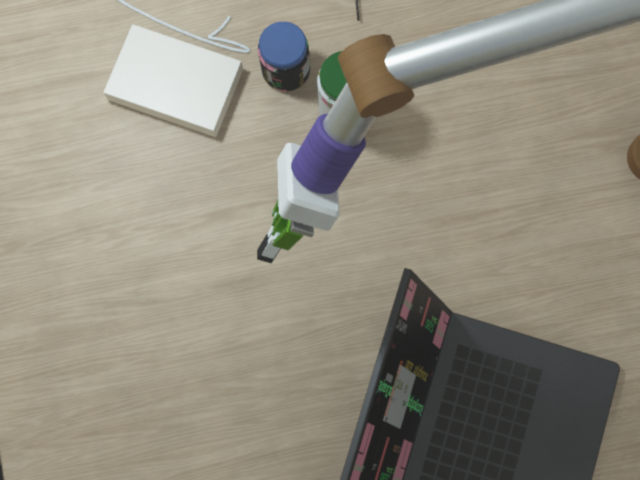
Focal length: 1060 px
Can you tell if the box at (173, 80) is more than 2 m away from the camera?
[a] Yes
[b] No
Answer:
b
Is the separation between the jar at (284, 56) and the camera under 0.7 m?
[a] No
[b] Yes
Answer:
a
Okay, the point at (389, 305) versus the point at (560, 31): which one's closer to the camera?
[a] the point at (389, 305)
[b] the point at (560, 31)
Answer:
b
